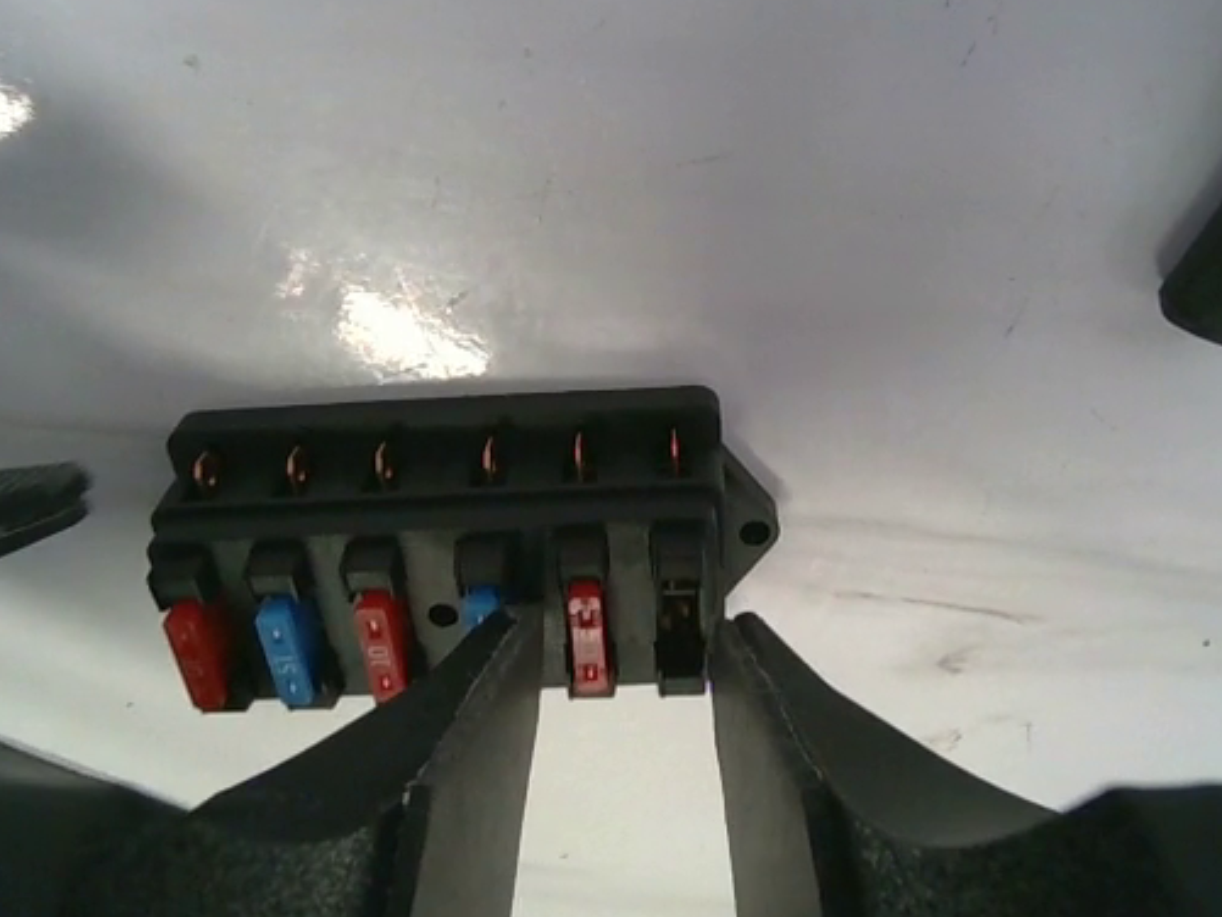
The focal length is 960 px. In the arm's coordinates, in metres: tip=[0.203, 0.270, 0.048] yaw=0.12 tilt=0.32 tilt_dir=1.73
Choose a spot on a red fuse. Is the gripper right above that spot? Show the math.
Red fuse: pixel (584, 598)
Spot straight below the gripper: (607, 623)
Offset right in the image ≈ -0.003 m
Offset up in the image ≈ 0.004 m
Image right, in the arm's axes = (cos(yaw), sin(yaw)) = (cos(0.12), sin(0.12)) = (0.993, 0.120)
Image up, in the arm's axes = (-sin(yaw), cos(yaw)) = (-0.120, 0.993)
Move = offset right × image right + offset up × image up = -0.003 × (0.993, 0.120) + 0.004 × (-0.120, 0.993) = (-0.003, 0.004) m
New position = tip + move = (0.203, 0.270) + (-0.003, 0.004) = (0.200, 0.274) m
Distance to move = √((-0.003)² + 0.004²) = 0.005 m
Lined up (within 0.02 m)? 0.005 < 0.02, so yes
